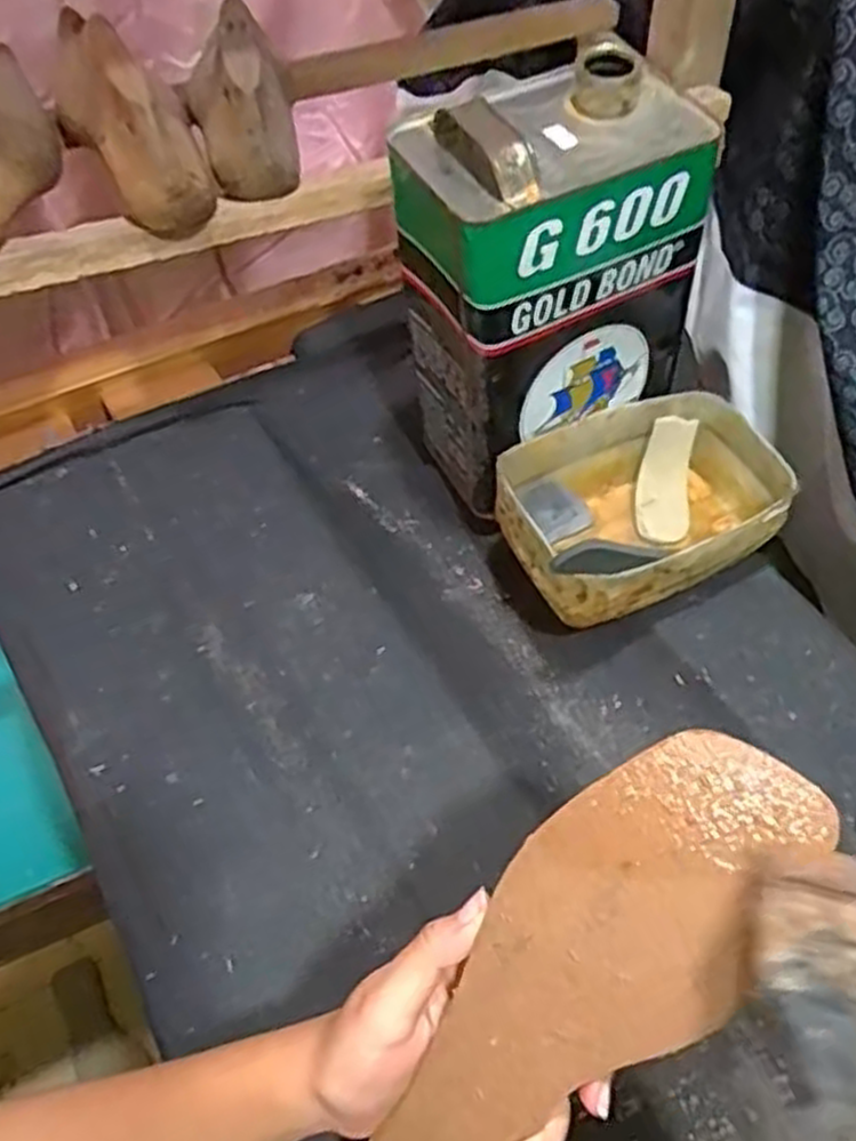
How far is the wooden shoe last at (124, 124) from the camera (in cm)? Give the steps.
Opposite edges: (58, 17), (212, 219)
True span ≈ 15.1 cm
Span in pixels = sqrt((212 - 58)^2 + (219 - 17)^2) = 254 px
Focal length ≈ 880 px
Depth = focal length * true span / span in pixels = 880 * 15.1 / 254 = 52.3 cm
